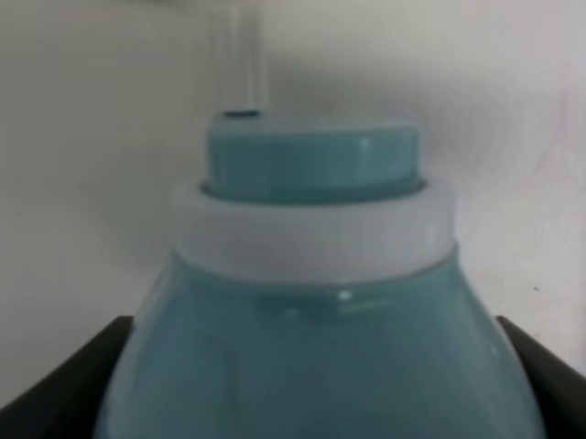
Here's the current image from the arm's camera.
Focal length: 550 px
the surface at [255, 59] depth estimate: 161 millimeters.
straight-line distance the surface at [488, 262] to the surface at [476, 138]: 37 millimeters.
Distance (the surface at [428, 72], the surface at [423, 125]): 15 millimeters.
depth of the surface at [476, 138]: 160 millimeters.
